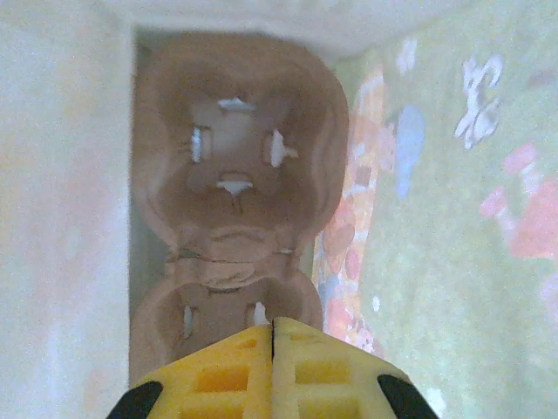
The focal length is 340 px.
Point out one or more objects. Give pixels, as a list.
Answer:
- cup carrier (236,223)

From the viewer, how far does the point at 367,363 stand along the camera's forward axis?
68mm

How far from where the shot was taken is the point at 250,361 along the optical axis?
7.0 cm

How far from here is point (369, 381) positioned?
61 millimetres

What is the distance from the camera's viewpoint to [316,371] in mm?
71

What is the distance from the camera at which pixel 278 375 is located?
0.06 m

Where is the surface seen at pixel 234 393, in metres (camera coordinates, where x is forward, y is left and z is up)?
(0.060, 0.007, -0.032)

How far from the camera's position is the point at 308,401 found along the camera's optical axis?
0.06 meters

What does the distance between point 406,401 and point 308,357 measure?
2.1cm

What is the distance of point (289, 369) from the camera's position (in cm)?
6.6

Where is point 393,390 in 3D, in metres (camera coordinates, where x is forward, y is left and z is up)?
(0.058, -0.020, -0.031)

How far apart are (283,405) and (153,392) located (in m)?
0.02

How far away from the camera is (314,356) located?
0.07 meters
